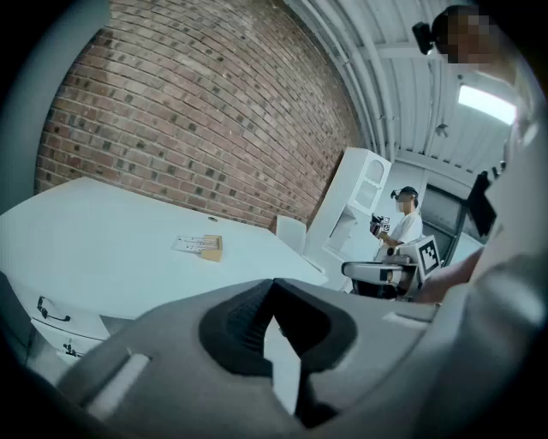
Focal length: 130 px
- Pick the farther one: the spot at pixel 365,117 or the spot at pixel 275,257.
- the spot at pixel 365,117
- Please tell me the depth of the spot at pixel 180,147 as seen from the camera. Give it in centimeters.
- 51.4 cm
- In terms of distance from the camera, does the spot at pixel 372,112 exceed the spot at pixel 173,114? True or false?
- true
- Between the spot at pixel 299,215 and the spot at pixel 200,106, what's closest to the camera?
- the spot at pixel 200,106
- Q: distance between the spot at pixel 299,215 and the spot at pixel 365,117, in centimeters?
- 168.3 cm
